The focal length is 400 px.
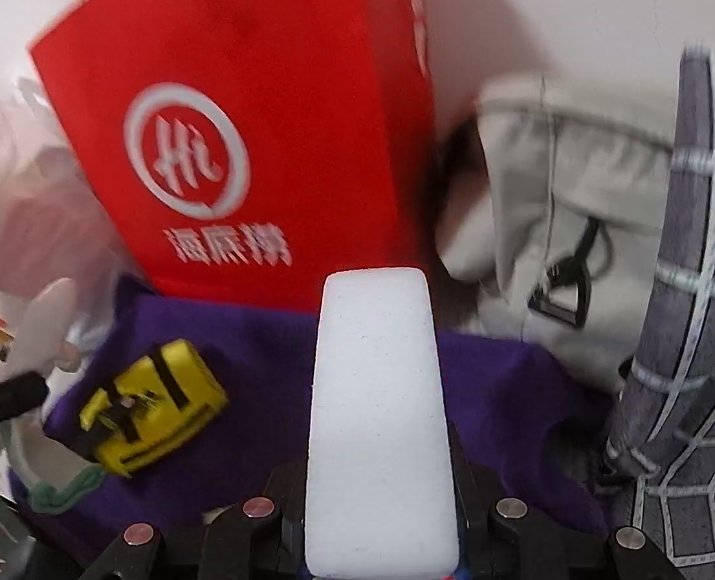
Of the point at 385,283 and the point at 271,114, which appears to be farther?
the point at 271,114

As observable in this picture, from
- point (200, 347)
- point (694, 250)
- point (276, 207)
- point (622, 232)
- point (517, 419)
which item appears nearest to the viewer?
point (694, 250)

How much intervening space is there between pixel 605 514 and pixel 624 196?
14.8cm

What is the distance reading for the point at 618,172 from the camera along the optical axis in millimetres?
145

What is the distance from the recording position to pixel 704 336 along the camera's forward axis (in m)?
0.105

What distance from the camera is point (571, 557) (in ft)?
0.186

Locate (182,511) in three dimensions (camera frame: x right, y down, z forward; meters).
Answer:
(-0.112, 0.134, 0.204)

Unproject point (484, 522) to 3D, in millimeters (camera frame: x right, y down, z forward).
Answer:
(25, 47, 68)

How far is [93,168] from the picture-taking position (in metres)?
0.227

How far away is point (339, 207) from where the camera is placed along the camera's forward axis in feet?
0.659

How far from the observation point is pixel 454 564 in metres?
0.060

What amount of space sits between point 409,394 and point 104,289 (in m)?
0.325

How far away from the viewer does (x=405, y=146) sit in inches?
7.65

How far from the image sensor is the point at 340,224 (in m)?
0.208

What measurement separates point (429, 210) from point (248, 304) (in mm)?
139

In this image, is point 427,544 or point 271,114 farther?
point 271,114

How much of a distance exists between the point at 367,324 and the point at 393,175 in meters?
0.105

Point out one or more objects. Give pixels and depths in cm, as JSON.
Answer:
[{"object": "white sponge block", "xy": [378, 408], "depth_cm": 8.6}, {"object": "grey bag", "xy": [559, 202], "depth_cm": 17.4}, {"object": "purple cloth", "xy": [507, 396], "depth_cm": 19.5}, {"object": "sock", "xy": [48, 311], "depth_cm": 16.6}]
